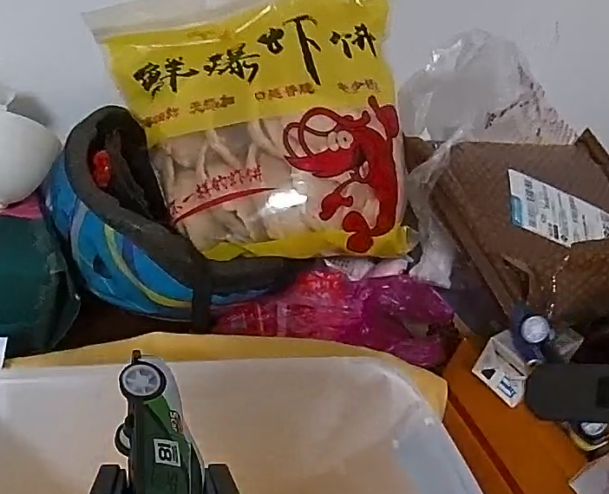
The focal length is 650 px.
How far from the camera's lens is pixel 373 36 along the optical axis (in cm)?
57.5

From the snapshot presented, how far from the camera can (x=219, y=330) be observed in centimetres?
57.1

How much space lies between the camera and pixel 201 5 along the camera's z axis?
55.1cm

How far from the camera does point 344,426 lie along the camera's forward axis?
40.8 cm

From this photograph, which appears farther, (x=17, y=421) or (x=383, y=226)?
(x=383, y=226)

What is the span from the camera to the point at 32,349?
472 millimetres

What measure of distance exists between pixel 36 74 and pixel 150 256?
22.0cm

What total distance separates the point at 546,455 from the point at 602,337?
0.155 m

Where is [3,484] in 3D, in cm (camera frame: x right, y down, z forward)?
(-16.5, 13.2, 31.4)

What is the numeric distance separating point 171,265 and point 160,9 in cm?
23.5

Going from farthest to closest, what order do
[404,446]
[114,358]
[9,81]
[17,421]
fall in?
[9,81], [114,358], [404,446], [17,421]

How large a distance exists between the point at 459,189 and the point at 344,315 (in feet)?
0.488

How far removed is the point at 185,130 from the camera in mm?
546

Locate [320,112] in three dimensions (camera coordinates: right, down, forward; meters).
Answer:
(0.016, -0.114, 0.542)

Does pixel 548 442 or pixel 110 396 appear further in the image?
pixel 548 442

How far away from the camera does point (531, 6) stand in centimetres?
74.0

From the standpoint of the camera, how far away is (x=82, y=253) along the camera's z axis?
1.651ft

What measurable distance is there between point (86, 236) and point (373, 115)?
262mm

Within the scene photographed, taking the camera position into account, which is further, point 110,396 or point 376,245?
point 376,245

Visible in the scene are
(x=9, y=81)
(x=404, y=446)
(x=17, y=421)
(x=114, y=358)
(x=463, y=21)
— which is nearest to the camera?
(x=17, y=421)

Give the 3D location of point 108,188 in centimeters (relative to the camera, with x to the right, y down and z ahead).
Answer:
(-15.7, -5.0, 50.9)

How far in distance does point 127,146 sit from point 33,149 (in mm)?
93

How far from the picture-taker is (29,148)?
1.569 feet
